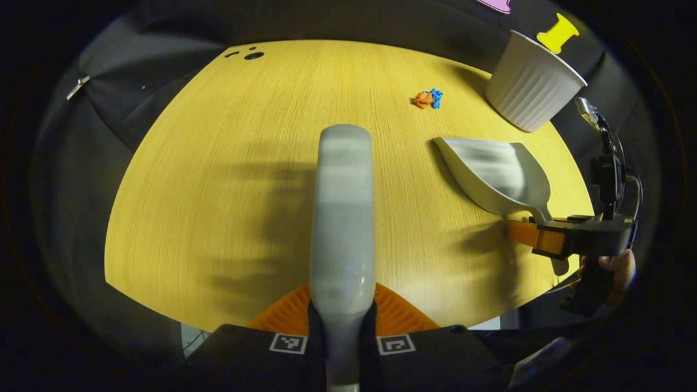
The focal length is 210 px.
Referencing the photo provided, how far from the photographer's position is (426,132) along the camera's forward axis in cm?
29.1

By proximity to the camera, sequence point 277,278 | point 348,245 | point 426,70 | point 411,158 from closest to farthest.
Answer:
point 348,245 < point 277,278 < point 411,158 < point 426,70

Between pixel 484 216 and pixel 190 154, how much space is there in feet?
1.35

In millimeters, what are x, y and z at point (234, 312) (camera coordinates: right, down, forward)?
(-111, 134, 154)

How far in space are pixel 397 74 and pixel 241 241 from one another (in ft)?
1.45

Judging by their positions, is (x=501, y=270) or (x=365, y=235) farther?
(x=501, y=270)

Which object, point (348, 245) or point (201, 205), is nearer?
point (348, 245)

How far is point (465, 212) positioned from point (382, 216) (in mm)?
114

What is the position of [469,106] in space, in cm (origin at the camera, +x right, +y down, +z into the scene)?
(25.2, -20.5, 34.0)

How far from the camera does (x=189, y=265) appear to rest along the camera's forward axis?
0.542 feet

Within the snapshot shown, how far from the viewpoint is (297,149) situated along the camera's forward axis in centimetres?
24.6

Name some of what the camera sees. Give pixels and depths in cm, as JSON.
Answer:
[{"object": "small broom", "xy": [342, 211], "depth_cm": 11.7}]

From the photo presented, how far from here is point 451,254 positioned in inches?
8.26

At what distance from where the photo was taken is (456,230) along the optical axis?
224mm

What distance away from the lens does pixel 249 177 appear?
8.68 inches

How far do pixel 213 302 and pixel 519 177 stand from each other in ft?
1.54

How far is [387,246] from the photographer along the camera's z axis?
208mm

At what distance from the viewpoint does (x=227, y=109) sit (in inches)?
10.42
